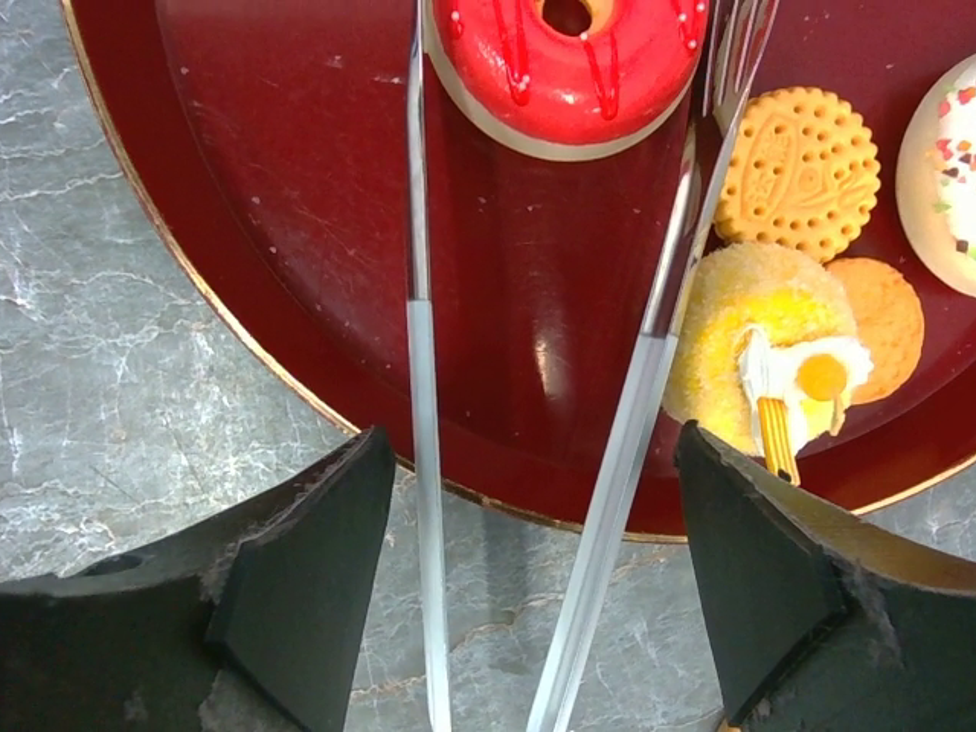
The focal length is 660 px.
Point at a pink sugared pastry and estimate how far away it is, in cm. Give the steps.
Pixel: (569, 92)
Edge pixels: (441, 80), (690, 80)
Size in the image = 690 − 441 = 249 px
True size ≈ 5.7 cm
Distance from the camera = focal length × true size / size in the image = 660 × 5.7 / 249 = 15.1 cm
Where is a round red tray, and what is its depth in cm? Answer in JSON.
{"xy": [250, 90], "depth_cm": 16.6}
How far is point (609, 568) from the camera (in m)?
0.16
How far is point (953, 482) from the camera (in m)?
0.21
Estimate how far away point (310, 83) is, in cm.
16.8
